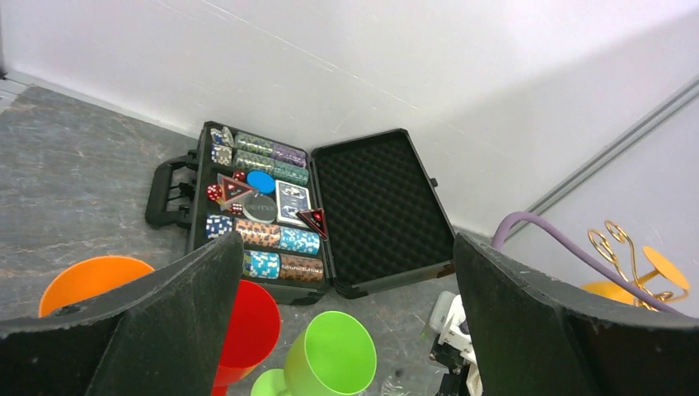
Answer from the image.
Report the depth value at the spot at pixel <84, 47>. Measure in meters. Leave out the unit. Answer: 0.570
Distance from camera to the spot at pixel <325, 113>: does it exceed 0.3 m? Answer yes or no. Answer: Yes
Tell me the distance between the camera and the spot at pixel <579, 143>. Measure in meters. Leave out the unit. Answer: 0.859
